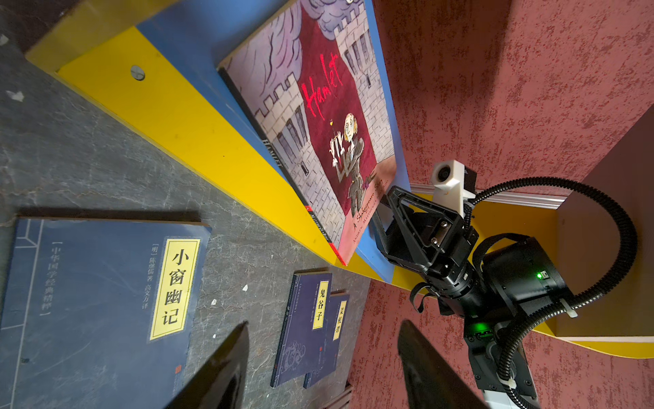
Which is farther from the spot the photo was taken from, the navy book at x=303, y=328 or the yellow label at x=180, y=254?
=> The navy book
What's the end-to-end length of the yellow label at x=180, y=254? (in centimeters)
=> Roughly 9.2 cm
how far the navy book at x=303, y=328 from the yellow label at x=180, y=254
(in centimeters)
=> Roughly 30.8 cm
